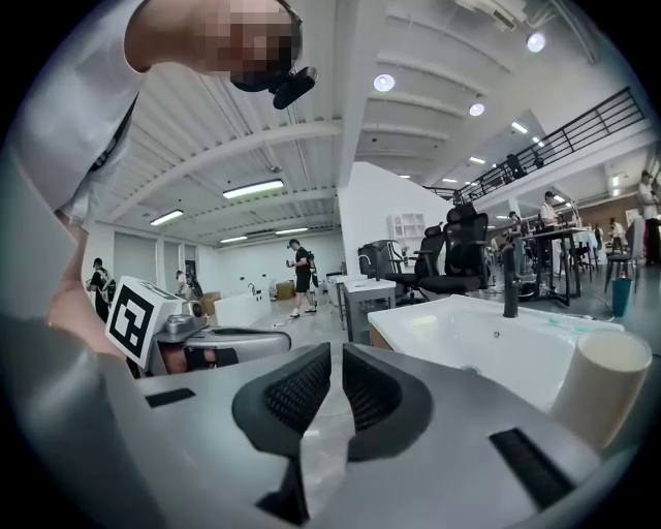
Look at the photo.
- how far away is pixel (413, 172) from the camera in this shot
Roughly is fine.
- 25 feet
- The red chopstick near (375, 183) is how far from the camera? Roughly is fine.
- red chopstick not found
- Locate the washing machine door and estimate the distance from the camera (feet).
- no washing machine door in view
